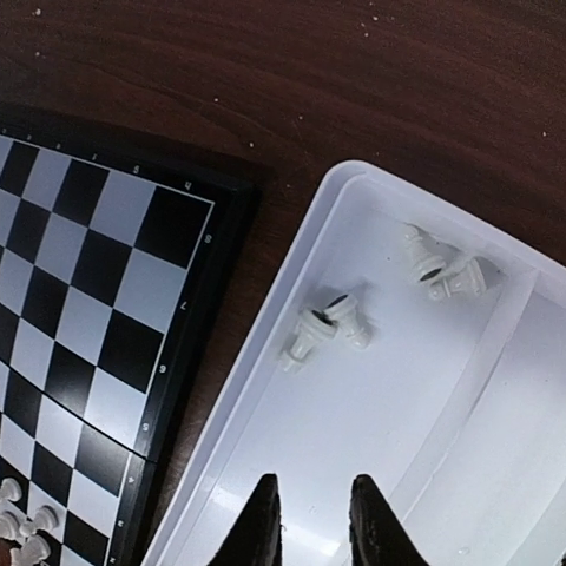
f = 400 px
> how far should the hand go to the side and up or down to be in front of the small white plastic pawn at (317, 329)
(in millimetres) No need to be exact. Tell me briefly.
About 2 millimetres right and 3 millimetres up.
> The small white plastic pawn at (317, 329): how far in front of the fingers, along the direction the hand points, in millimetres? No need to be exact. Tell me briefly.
About 78 millimetres, forward only.
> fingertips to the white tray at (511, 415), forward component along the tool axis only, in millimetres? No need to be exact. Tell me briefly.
About 61 millimetres, forward only.
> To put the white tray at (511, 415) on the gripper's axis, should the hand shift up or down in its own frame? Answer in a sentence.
Go down.
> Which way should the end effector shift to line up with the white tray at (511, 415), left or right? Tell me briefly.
Right, that's it.
